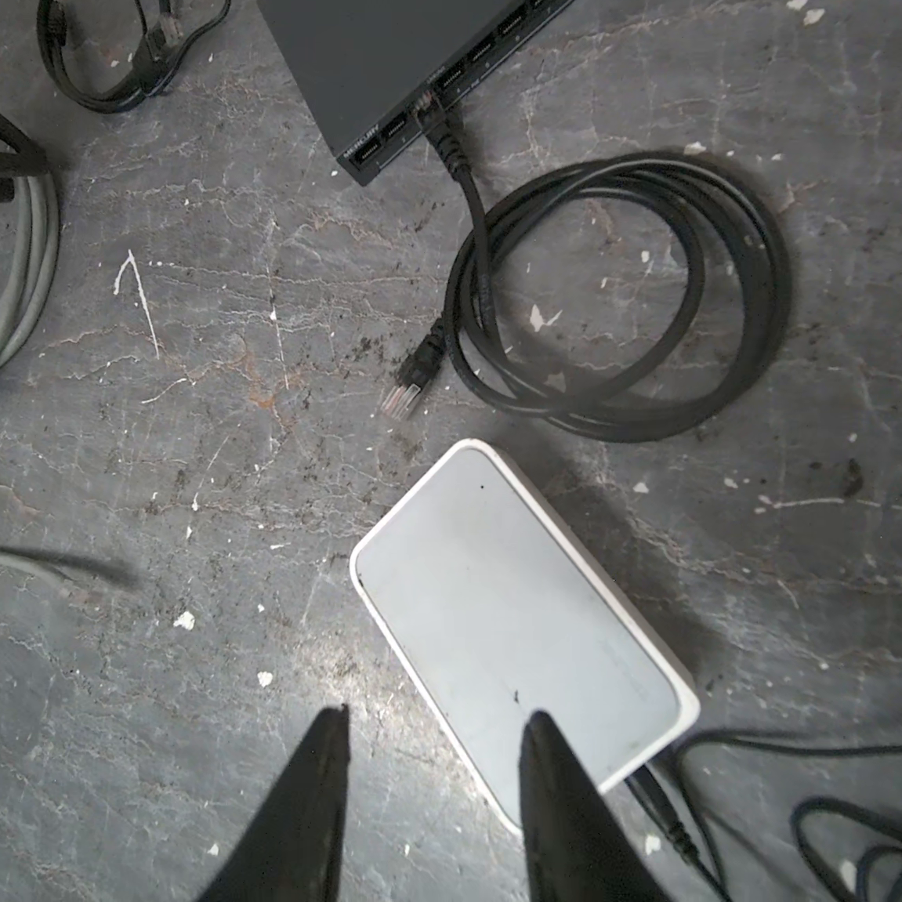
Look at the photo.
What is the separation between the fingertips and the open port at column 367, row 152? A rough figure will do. About 214 mm.
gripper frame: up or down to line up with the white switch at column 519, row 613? Down.
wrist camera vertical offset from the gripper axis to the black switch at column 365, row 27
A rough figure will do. Up: 131 mm.
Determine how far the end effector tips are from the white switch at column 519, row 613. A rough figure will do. About 78 mm.
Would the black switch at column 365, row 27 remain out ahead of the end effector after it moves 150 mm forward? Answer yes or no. Yes.
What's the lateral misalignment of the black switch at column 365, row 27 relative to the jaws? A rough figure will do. Left: 26 mm.
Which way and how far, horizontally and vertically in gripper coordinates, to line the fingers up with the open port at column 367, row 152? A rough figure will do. Left: 27 mm, up: 87 mm.
